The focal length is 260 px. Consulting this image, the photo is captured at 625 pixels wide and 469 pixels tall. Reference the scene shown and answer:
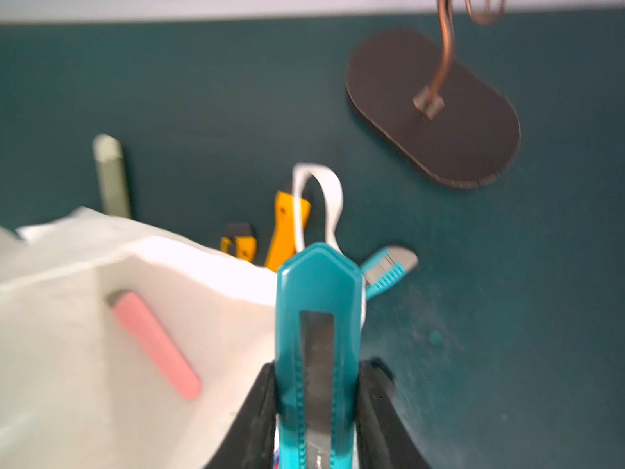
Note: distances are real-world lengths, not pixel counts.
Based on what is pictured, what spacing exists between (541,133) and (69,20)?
0.69 metres

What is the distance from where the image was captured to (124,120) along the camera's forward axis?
0.37m

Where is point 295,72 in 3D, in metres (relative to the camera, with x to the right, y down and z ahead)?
(-0.023, -0.206, 0.355)

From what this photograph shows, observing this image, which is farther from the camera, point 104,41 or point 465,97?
point 104,41

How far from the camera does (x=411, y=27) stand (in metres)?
0.33

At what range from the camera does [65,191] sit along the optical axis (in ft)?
1.20

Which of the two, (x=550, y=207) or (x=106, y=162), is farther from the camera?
(x=106, y=162)

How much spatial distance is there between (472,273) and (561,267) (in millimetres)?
93

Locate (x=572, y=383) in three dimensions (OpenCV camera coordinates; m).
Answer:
(0.269, 0.143, 0.279)

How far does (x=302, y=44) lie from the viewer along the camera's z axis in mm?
360

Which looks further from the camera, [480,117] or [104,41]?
[104,41]

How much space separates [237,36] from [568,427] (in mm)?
588

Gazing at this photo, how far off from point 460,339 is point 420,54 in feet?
1.04

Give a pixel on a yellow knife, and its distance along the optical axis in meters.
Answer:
(288, 231), 0.311 meters

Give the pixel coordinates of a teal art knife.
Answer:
(316, 324)

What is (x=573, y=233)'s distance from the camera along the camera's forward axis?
0.977 ft

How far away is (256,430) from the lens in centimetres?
6.9

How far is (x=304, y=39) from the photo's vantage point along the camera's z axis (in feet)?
1.18

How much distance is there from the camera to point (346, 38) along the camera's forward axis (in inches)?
13.97
